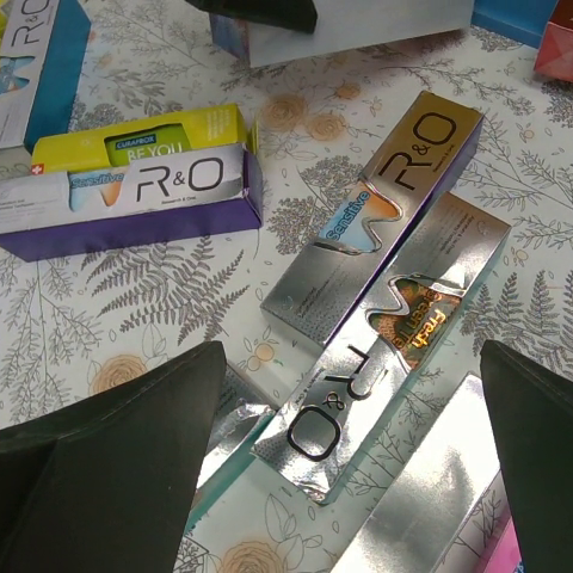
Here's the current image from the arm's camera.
Prompt: More than 10 centimetres wide: is that true of the silver toothpaste box at (404, 319)?
Response: No

Prompt: I want to know how far the silver toothpaste box at (404, 319) is from the camera. Give it in centimeters.
Response: Approx. 25.7 centimetres

Prompt: Whats the length of the silver toothpaste box at (404, 319)
Give it in centimeters.
Response: Approx. 18.1 centimetres

